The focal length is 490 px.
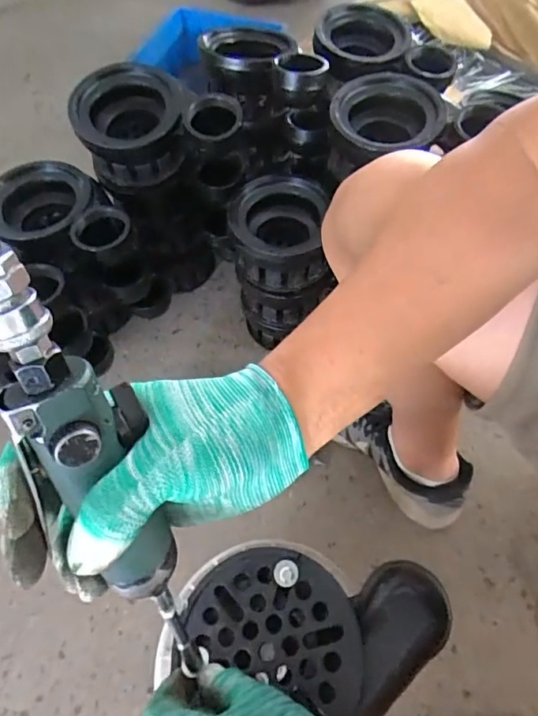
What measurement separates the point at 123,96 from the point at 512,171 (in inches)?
21.49

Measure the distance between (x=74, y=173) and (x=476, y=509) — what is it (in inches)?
29.33

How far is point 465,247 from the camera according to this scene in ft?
0.921

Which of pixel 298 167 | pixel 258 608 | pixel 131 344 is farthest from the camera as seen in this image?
pixel 131 344

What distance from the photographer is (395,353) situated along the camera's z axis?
11.04 inches

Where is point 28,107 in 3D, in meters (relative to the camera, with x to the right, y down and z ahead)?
(-0.543, -0.565, 1.062)

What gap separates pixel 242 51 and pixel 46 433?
0.704 metres

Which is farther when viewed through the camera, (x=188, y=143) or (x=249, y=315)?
(x=249, y=315)

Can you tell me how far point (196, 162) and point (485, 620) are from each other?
2.354ft

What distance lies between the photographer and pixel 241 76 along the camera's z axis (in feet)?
2.125

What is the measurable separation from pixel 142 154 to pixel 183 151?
0.056 m

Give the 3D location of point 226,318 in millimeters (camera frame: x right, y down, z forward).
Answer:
(-75, -74, 872)

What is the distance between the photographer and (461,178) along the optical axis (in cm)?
29.8

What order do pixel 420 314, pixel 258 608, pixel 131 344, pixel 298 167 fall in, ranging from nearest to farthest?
pixel 420 314 < pixel 258 608 < pixel 298 167 < pixel 131 344

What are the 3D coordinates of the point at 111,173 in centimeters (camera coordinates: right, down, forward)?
(-21.2, -25.0, 64.2)

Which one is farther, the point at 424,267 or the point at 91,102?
the point at 91,102

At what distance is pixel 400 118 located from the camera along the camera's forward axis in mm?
640

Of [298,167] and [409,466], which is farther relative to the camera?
[298,167]

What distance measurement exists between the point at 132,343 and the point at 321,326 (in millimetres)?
620

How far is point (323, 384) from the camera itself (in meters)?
0.271

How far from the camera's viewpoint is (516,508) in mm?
715

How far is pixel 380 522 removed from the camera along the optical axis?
72.5 centimetres

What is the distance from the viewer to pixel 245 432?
243 millimetres
